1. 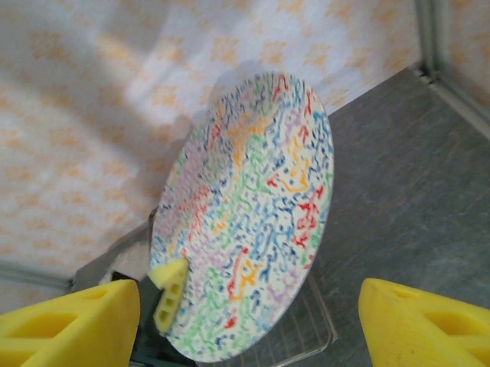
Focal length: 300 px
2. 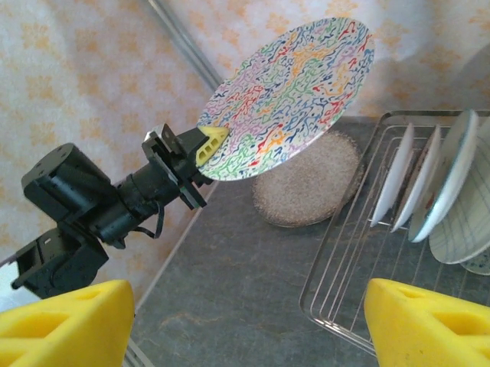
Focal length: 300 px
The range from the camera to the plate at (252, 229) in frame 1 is 23 cm.
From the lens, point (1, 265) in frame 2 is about 33 cm away.
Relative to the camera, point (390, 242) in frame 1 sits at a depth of 51 cm.
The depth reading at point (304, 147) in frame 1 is 21 cm.
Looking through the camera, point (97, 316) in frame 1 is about 7 cm away.
